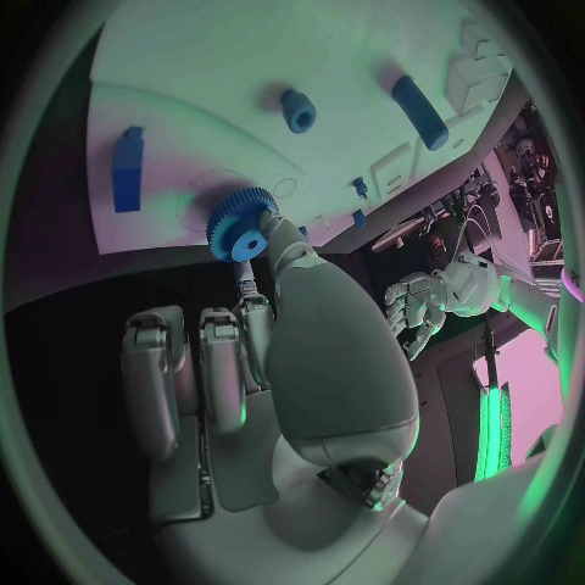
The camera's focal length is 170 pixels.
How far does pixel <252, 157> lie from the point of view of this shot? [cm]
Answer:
9.5
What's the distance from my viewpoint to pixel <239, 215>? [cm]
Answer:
11.2
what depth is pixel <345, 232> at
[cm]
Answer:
38.1
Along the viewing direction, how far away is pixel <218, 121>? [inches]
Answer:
2.4
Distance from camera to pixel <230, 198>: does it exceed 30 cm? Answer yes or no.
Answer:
no
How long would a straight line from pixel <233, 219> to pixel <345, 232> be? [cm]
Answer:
33.3
